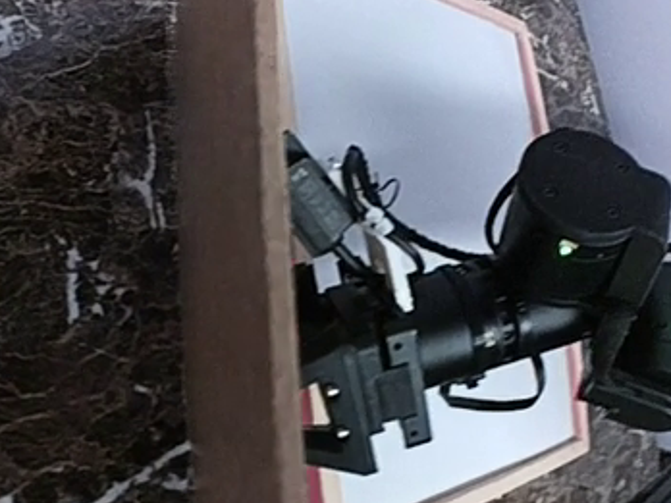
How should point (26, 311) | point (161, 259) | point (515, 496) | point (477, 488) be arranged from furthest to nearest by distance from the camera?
point (515, 496)
point (477, 488)
point (161, 259)
point (26, 311)

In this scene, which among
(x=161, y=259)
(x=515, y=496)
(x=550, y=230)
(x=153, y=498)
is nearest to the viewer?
(x=550, y=230)

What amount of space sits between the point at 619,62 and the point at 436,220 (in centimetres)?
50.8

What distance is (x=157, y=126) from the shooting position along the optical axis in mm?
368

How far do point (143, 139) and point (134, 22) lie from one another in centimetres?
7.5

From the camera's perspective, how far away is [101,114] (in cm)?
34.5

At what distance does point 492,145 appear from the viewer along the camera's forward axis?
0.587 meters

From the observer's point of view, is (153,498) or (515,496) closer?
(153,498)

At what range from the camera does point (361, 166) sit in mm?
295

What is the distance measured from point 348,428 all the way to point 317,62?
0.896 ft

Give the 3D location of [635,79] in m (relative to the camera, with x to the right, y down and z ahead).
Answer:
(0.406, -0.240, 0.823)

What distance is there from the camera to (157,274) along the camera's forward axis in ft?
1.154

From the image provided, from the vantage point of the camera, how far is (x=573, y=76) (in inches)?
28.97

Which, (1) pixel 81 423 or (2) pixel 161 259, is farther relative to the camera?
(2) pixel 161 259

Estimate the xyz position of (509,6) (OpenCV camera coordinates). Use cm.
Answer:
(18.7, -26.5, 66.6)

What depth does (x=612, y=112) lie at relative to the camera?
84.8cm

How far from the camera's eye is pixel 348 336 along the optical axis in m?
0.270

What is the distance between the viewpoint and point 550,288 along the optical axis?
11.15 inches

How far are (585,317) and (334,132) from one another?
0.722 ft

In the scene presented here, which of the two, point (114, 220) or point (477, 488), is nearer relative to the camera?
point (114, 220)

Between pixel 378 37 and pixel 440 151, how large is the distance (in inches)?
4.11

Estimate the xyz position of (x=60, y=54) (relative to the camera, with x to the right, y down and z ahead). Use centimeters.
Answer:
(-14.9, -11.1, 33.4)

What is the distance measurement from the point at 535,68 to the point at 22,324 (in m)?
0.539
